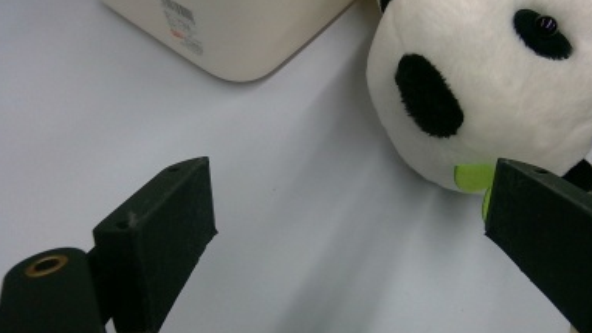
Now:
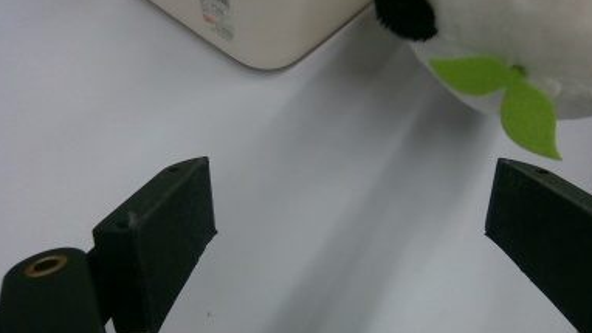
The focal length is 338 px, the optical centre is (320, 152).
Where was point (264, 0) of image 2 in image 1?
[229, 16]
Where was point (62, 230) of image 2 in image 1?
hidden
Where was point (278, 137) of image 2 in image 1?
[255, 152]
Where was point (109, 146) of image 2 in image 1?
[79, 171]
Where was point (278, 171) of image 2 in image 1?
[255, 189]
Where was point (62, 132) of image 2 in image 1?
[29, 158]
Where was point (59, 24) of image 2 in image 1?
[25, 42]
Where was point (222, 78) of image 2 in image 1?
[196, 92]
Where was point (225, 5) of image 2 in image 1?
[190, 20]
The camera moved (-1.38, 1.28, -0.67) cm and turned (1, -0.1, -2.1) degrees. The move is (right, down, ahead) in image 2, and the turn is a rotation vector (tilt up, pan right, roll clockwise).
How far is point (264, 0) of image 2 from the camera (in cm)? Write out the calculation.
Same point in image 1: (229, 16)
Lens distortion: small
Corrected for the turn = (229, 16) rotated by (-1, 0.1, 2.1) degrees = (235, 20)
Disparity in x = 235 - 264 = -29 px
Pixels from centre = 235 - 320 = -85 px
Depth = (focal length × move right - pixels from centre × move ahead) / disparity = (338 × (-1.38) - (-85) × (-0.67)) / (-29) = (-466.44 - 56.95) / (-29) = -523.39 / (-29) = 18.0 cm
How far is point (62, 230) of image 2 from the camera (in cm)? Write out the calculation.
Same point in image 1: hidden, so can't triangulate
Depth by eye ≈ 17.4 cm
